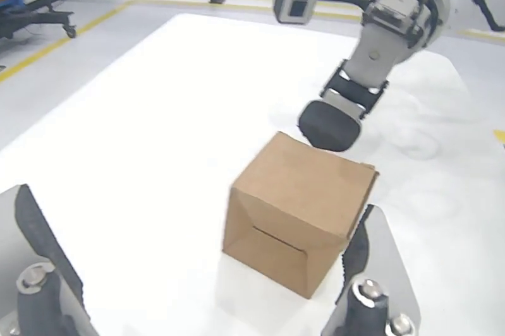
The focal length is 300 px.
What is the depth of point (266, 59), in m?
0.544
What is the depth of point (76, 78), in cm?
179.7
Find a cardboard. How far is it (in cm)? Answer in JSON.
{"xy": [296, 205], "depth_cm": 19.9}
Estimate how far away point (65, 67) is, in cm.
192.2
